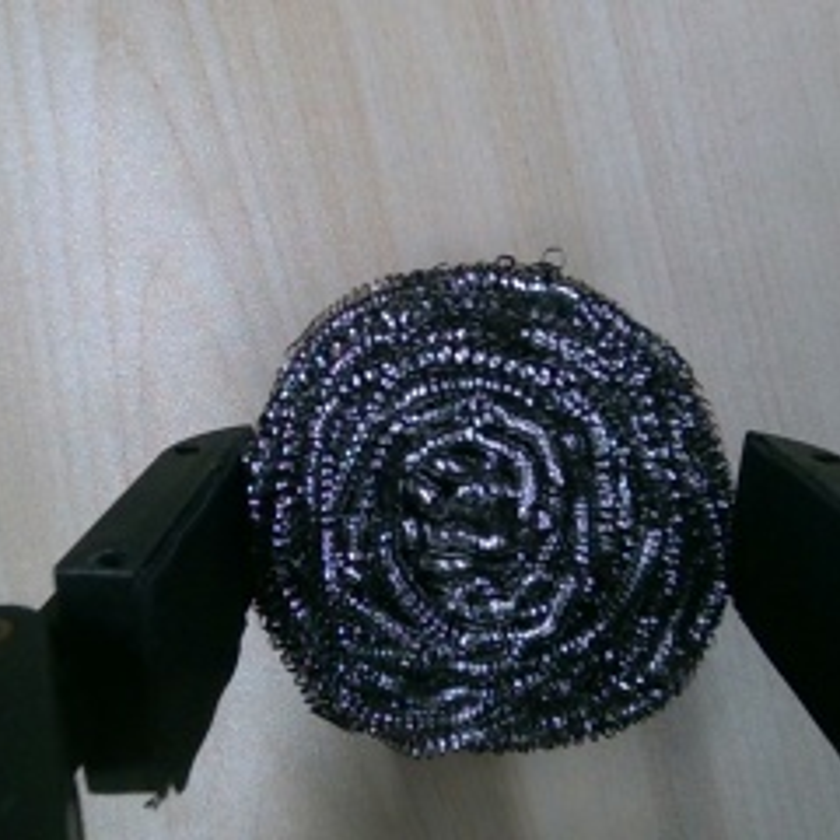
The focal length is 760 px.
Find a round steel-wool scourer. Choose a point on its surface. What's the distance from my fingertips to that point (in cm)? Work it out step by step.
Where the fingertips would meet: pixel (479, 464), depth ≈ 11.2 cm
Round steel-wool scourer: pixel (488, 470), depth ≈ 8.4 cm
Ahead = object depth - fingertip depth = 8.4 - 11.2 = -2.8 cm
Right of the fingertips ≈ -0.1 cm
Down from the fingertips ≈ -0.1 cm
Distance = √(ahead² + right² + down²) = √((-2.8)² + (-0.1)² + (-0.1)²) = 2.8 cm
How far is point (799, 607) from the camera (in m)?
0.080
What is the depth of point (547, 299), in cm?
8.6
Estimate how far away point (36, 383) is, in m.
0.122
